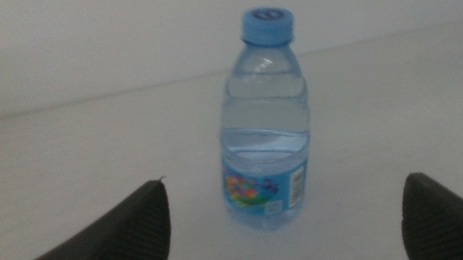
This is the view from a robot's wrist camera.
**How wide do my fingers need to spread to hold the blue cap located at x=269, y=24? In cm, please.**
2.9 centimeters

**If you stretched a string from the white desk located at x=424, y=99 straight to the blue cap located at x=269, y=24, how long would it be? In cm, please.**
30.7 centimeters

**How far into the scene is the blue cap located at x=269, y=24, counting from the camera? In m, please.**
0.210 meters

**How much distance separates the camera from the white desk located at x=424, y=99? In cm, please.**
45.7 centimeters

